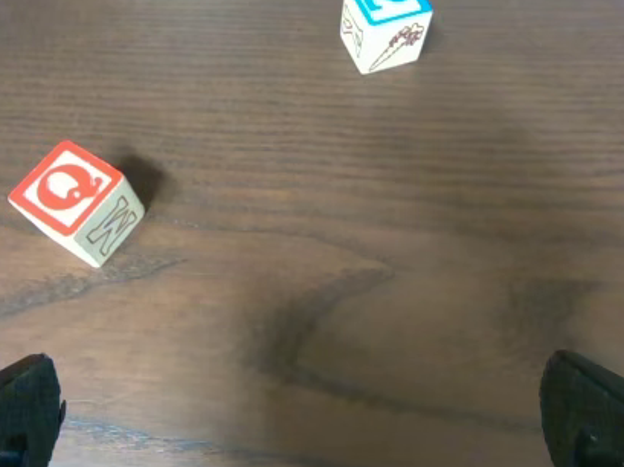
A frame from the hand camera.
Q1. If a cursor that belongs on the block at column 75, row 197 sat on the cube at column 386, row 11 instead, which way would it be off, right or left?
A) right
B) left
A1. A)

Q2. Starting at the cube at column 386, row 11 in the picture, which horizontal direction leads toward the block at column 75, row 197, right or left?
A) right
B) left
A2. B)

